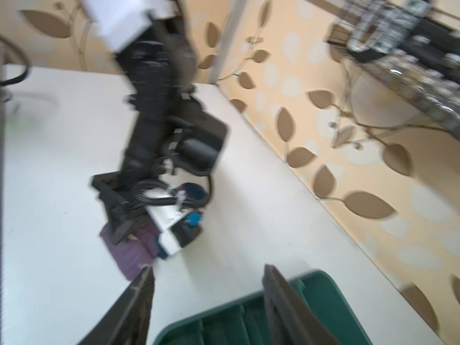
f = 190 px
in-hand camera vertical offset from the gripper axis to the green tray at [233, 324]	Down 0.213 m
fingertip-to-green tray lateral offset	Right 0.038 m
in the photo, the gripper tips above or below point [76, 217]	Below
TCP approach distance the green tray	0.086 m
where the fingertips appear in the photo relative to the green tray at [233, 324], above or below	Above
